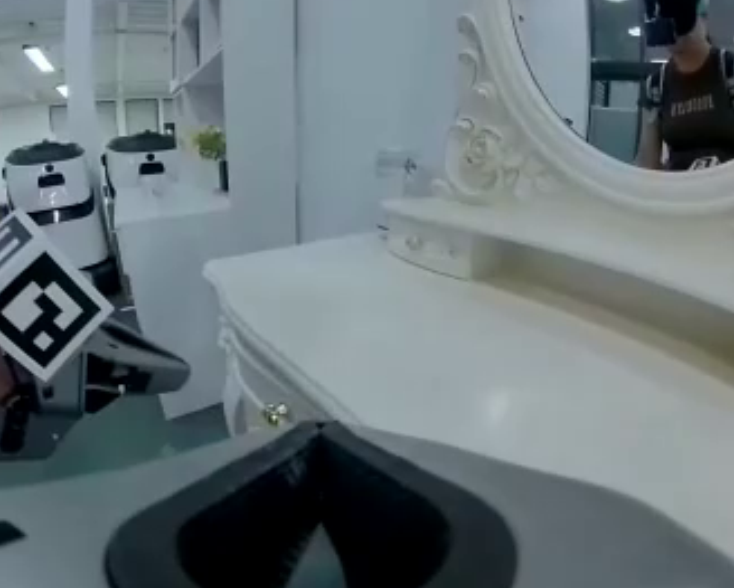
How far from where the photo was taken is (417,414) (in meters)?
0.254

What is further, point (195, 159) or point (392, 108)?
point (195, 159)

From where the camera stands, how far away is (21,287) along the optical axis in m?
0.129

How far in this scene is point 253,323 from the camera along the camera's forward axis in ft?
1.182

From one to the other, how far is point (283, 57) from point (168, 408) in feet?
4.277

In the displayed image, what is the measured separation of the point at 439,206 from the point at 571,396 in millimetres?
364

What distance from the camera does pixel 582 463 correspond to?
211 mm

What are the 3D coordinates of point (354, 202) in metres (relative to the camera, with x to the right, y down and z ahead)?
(-0.031, -0.249, 0.890)

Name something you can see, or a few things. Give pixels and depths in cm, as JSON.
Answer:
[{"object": "gold knob", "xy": [274, 414], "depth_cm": 38.0}]

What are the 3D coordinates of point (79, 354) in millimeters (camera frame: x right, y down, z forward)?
(-181, 44, 169)

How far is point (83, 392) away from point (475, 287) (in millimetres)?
464

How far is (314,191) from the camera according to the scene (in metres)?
1.041

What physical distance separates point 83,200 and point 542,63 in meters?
2.431

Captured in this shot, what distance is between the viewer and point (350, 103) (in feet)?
2.611

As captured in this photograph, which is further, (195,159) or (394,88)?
(195,159)

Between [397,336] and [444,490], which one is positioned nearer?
[444,490]

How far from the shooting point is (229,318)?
15.39 inches

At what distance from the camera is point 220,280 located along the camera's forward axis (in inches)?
18.22
